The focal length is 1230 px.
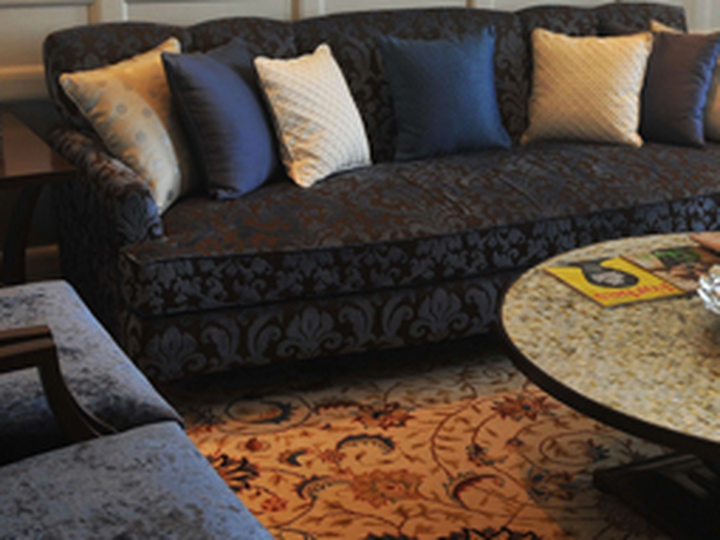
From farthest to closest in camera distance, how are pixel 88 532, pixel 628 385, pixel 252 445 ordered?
pixel 252 445 → pixel 628 385 → pixel 88 532

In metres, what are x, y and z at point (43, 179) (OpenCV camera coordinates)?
(-0.74, -0.22, 2.98)

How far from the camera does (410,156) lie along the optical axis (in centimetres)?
374

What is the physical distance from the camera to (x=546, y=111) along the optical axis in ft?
12.8

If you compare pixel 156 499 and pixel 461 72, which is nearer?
pixel 156 499

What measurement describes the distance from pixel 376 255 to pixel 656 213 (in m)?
0.89

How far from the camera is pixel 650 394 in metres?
2.18

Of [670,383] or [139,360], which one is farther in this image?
[139,360]

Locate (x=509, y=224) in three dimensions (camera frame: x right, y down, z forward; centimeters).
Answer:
(40, -12, 326)

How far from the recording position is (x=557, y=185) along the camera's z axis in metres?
3.46

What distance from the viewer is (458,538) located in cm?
258

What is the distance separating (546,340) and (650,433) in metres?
0.39

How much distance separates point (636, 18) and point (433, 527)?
223cm

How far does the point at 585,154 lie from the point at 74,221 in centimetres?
151

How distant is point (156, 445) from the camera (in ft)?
6.52

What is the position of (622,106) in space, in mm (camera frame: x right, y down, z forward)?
(841, -523, 3873)

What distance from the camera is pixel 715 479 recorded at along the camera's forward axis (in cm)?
263

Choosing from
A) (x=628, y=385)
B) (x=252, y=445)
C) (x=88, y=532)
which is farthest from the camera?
(x=252, y=445)

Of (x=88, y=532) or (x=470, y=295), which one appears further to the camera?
(x=470, y=295)

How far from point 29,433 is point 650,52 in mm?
2557

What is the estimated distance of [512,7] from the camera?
4.25 meters

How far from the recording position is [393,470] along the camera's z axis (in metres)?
2.86

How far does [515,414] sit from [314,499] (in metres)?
0.63
